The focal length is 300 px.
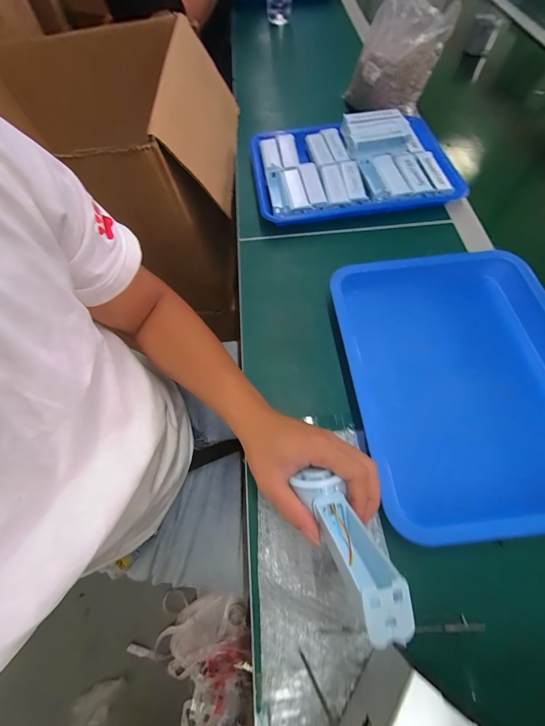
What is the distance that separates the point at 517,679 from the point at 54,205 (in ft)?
1.712

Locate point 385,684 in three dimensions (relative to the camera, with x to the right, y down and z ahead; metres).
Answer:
(0.092, 0.263, 0.243)

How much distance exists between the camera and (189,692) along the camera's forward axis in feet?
2.453

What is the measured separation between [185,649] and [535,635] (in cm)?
91.2

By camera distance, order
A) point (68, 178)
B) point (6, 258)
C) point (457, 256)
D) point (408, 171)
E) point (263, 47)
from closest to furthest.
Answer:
point (6, 258) < point (68, 178) < point (457, 256) < point (408, 171) < point (263, 47)

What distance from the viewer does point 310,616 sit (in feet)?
0.872

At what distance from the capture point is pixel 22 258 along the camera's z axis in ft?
0.669

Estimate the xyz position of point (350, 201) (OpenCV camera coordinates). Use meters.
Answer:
(0.125, -0.259, 0.476)

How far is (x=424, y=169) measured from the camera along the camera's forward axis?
509 mm

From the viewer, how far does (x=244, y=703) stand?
2.392 ft

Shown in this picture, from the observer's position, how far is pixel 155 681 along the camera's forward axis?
0.762 m

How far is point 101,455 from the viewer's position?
0.963 feet

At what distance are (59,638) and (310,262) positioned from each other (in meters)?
1.143

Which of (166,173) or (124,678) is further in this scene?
(124,678)

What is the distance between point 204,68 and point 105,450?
712 mm

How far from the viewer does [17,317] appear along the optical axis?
0.660 ft

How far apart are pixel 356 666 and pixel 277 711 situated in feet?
0.238

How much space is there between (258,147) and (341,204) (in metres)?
0.209

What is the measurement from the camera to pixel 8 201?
195mm

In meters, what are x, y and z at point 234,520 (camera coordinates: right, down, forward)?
(-0.057, 0.236, 0.444)

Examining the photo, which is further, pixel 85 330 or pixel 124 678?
pixel 124 678

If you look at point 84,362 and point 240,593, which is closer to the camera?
point 84,362

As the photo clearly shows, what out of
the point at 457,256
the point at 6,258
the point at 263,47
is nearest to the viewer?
the point at 6,258
